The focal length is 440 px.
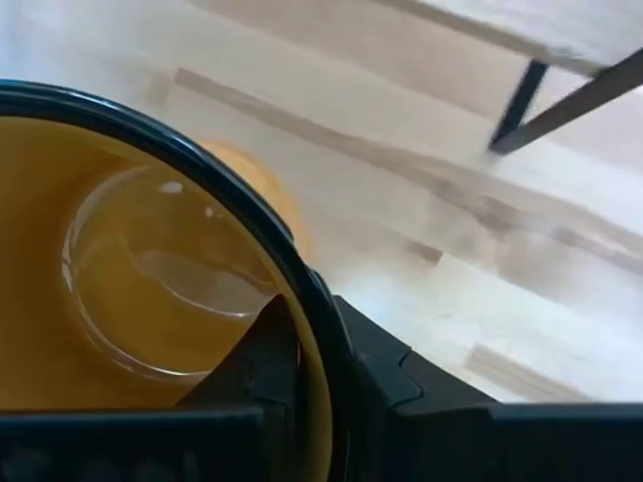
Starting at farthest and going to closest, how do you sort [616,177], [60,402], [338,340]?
[616,177]
[60,402]
[338,340]

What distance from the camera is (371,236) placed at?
0.310 meters

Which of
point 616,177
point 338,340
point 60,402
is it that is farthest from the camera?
point 616,177

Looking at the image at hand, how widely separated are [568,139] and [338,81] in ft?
0.517

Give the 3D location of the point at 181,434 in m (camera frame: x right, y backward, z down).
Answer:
(-0.011, -0.034, 0.016)

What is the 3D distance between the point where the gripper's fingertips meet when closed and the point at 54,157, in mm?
90

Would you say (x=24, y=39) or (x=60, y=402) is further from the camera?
(x=24, y=39)

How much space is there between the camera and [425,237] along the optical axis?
30.6 centimetres

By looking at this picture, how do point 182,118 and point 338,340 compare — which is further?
point 182,118

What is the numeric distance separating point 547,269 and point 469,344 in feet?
0.232

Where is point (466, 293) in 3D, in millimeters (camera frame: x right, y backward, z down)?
(97, -302, 36)

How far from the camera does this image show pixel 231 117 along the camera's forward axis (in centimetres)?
32.2

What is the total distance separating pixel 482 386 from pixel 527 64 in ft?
0.706

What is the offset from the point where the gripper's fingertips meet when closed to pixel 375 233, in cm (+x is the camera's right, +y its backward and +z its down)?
(3.8, -20.0, -2.4)

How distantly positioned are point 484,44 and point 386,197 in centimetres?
12.0

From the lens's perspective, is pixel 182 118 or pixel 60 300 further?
pixel 182 118

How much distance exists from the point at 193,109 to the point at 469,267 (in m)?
0.231

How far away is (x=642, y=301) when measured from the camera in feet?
0.961

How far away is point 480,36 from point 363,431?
30.0 centimetres

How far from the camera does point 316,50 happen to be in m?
0.315

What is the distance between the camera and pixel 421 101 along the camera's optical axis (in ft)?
1.007

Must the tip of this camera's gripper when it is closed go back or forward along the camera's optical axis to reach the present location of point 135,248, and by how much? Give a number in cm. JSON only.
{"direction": "forward", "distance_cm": 5.0}

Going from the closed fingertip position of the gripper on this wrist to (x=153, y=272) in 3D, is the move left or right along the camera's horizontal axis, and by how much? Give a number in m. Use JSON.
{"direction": "left", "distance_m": 0.065}

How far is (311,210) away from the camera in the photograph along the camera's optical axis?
31.6cm

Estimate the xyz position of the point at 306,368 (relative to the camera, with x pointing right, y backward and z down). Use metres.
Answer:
(-0.003, -0.087, 0.026)

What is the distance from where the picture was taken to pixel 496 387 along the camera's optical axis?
30.1cm

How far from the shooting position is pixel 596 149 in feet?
0.972
